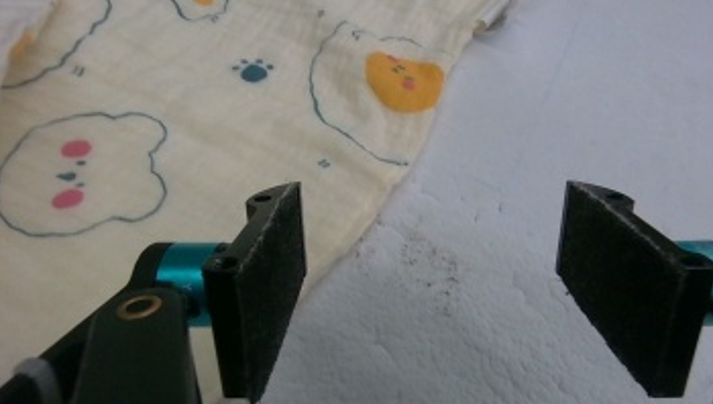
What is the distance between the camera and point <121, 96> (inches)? roughly 6.8 inches
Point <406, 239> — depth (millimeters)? roughly 145 millimeters
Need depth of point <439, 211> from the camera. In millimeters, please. roughly 152 millimeters
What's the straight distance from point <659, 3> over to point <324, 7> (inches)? roughly 7.5 inches
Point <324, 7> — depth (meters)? roughly 0.214 meters
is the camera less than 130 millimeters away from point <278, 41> no
